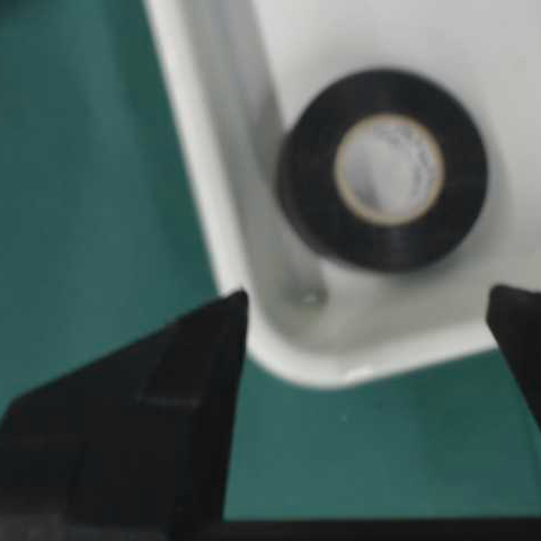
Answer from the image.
width of the black roll: 7.2 centimetres
spatial distance the cloth at (56,225) to the case at (214,169): 6.9 centimetres
the cloth distance to camera: 25.6 centimetres
